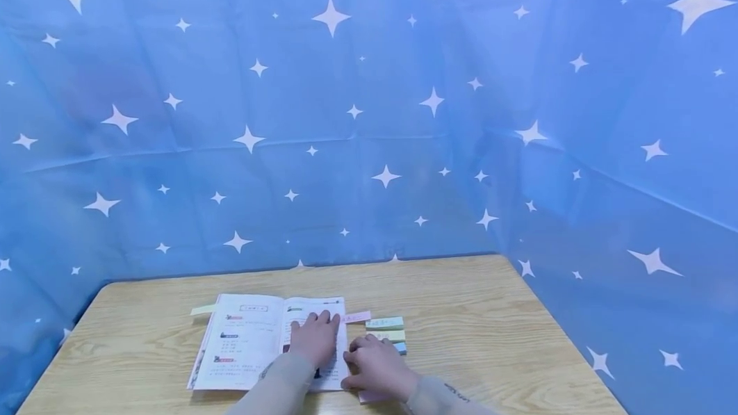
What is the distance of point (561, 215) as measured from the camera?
0.623 meters

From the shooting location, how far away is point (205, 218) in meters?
0.721

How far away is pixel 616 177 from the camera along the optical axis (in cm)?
49.4

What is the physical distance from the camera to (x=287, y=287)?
77.9 cm

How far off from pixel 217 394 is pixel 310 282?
0.304 metres

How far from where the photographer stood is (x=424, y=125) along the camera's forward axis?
2.190 ft

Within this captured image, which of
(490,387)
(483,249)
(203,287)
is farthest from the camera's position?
(483,249)

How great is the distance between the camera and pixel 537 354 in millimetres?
663

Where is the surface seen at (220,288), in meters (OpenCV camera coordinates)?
(-0.345, 0.209, 0.751)

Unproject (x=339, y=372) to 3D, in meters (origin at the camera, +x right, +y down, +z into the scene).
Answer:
(-0.054, 0.327, 0.603)

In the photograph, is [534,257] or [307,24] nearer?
[307,24]

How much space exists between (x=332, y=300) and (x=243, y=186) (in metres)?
0.341

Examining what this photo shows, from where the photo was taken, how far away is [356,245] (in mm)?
804

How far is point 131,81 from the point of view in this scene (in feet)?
1.807

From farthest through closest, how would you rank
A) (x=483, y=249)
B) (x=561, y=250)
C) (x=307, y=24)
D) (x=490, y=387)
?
(x=483, y=249), (x=561, y=250), (x=490, y=387), (x=307, y=24)

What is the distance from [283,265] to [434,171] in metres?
0.444

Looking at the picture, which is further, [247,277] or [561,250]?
[247,277]

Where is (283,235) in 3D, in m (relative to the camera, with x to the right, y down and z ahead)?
(-0.204, 0.075, 0.774)

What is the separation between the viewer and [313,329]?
1.981ft

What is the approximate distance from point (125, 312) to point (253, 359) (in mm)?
325

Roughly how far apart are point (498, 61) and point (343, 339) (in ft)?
2.159

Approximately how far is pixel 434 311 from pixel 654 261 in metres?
0.387

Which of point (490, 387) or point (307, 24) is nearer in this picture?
point (307, 24)
